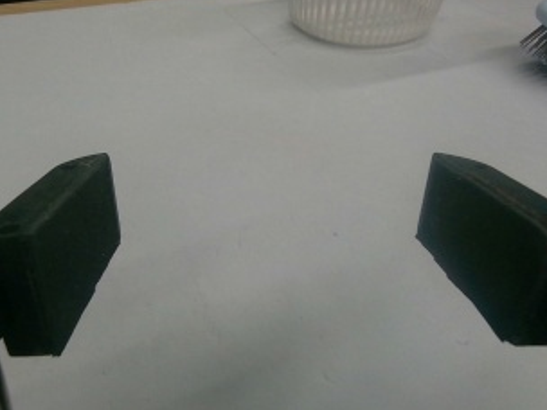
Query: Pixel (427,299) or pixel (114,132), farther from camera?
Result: Pixel (114,132), it's more distant.
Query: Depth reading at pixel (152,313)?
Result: About 0.14 m.
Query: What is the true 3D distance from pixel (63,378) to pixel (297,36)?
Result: Best guess: 0.30 m.
